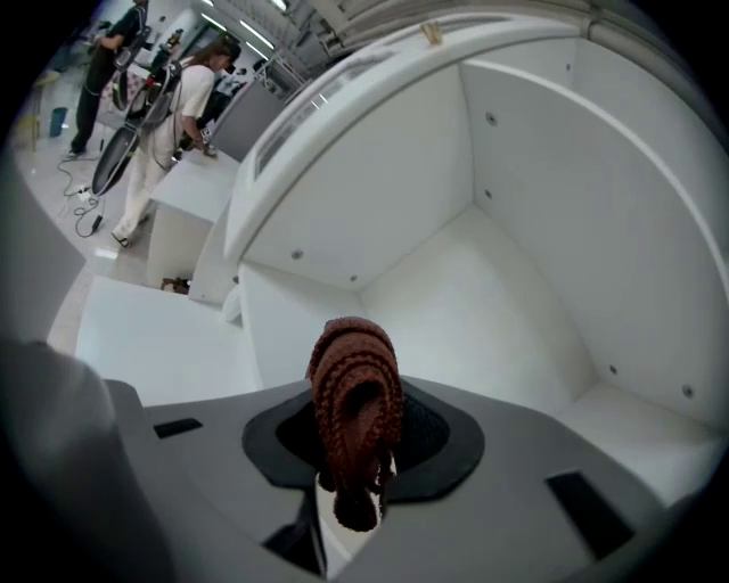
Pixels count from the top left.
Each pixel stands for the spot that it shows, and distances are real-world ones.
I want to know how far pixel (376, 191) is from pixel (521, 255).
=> About 25.1 cm apart.
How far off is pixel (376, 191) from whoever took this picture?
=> The depth is 18.2 cm.
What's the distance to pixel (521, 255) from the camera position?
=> 22.3 cm.
